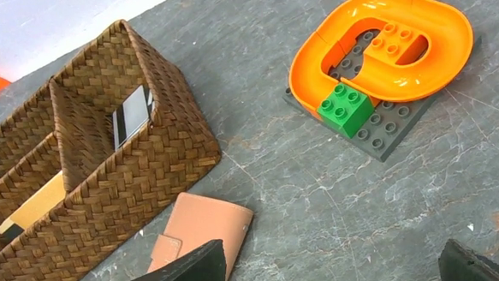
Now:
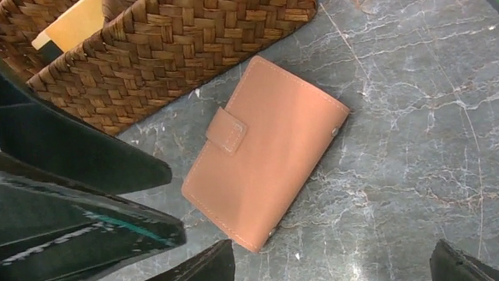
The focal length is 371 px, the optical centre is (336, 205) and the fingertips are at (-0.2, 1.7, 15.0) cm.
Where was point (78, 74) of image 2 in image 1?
[43, 237]
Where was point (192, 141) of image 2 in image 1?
[140, 270]
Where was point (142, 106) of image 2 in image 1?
[96, 254]
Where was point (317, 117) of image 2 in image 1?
[230, 220]
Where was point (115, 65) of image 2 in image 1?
[73, 224]
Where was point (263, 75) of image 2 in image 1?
[188, 204]
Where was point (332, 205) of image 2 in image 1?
[254, 280]
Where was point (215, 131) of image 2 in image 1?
[157, 252]
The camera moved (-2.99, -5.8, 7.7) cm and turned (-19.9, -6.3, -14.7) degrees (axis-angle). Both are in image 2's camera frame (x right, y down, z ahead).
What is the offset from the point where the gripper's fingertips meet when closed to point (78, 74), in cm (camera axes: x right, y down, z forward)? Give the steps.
In image 1: (43, 237)
Lens distortion: small
Without the rotation = (43, 237) rotated by (19.9, 6.3, 14.7) degrees = (106, 39)
Disparity in y = 39 - 74 = -35 px
Pixels from centre = 39 - 205 = -166 px
Depth = (focal length * move down - pixels from centre * move ahead) / disparity = (371 * (-5.8) - (-166) * 7.7) / (-35) = (-2151.8 - (-1278.2)) / (-35) = -873.6 / (-35) = 25.0 cm
Right of the camera ≈ -17.6 cm
Down from the camera ≈ -8.9 cm
From the fingertips = (right, down, depth) - fingertips = (-17.6, -8.9, 25.0) - (-0.2, 1.7, 15.0) = (-17.4, -10.6, 10.0) cm
Between the fingers? no
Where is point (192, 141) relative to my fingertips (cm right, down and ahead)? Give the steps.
In image 1: (140, 270)
Lens distortion: small
Without the rotation = (140, 270) rotated by (19.9, 6.3, 14.7) degrees = (192, 95)
Disparity in y = 95 - 141 = -46 px
Pixels from centre = 95 - 205 = -110 px
Depth = (focal length * move down - pixels from centre * move ahead) / disparity = (371 * (-5.8) - (-110) * 7.7) / (-46) = (-2151.8 - (-847)) / (-46) = -1304.8 / (-46) = 28.4 cm
Right of the camera = (x - centre x) * depth / focal length = (192 - 336) * 28.4 / 371 = -11.0 cm
Down from the camera = (y - centre y) * depth / focal length = (141 - 205) * 28.4 / 371 = -4.9 cm
From the fingertips = (right, down, depth) - fingertips = (-11.0, -4.9, 28.4) - (-0.2, 1.7, 15.0) = (-10.8, -6.6, 13.4) cm
Between the fingers? no
